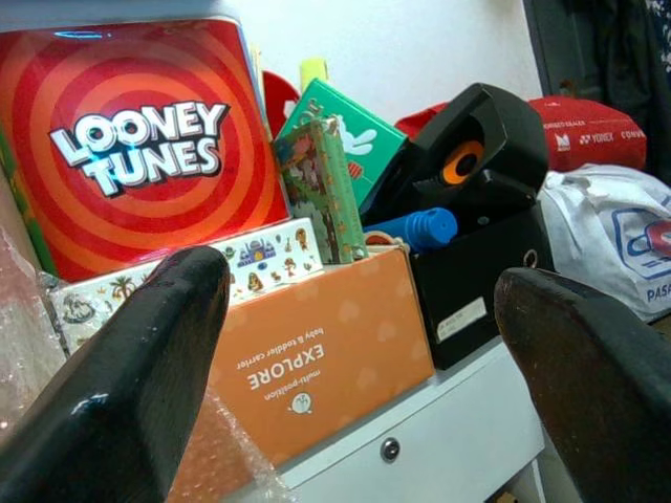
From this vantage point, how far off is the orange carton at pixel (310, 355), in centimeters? Roughly 35.8 centimeters from the viewpoint.
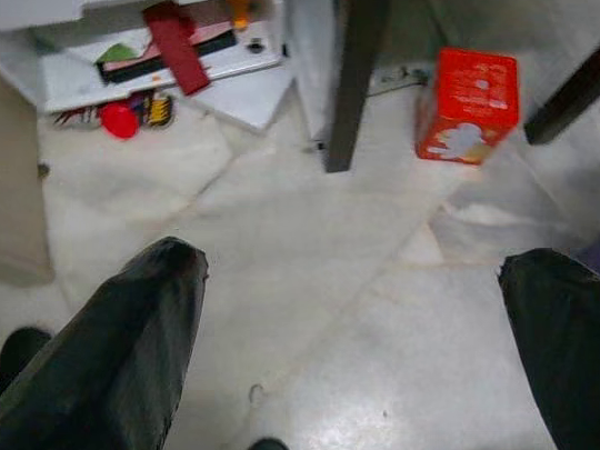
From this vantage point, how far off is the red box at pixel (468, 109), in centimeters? Roughly 62.6 centimeters from the viewpoint.
